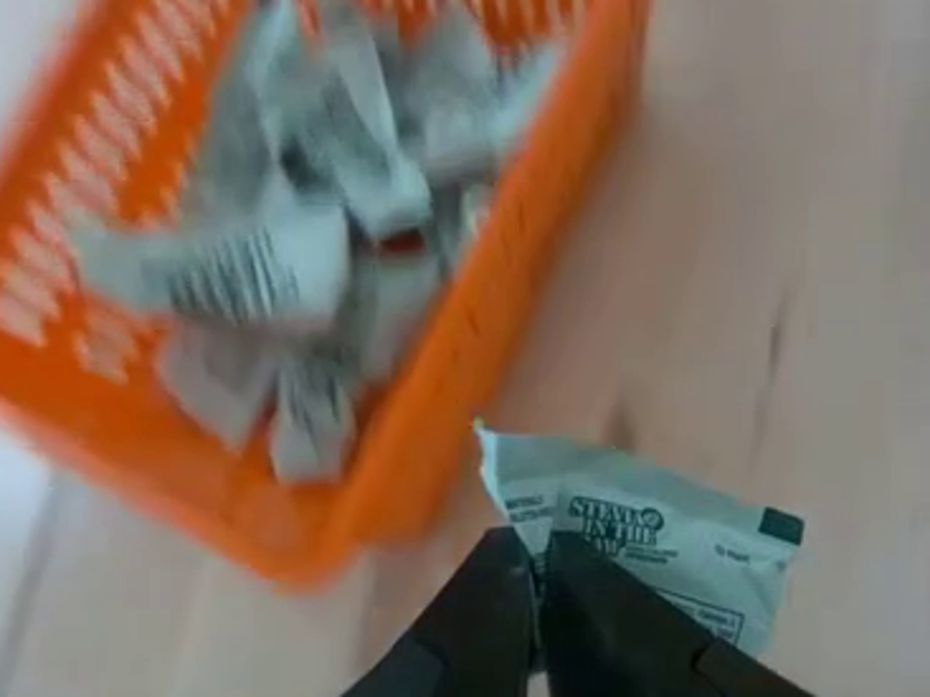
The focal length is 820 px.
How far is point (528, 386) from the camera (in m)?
0.182
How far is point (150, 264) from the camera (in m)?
0.175
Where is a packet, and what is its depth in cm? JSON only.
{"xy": [710, 546], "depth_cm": 11.0}
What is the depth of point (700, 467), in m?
0.166
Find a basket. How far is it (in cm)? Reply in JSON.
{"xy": [16, 343], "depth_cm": 18.0}
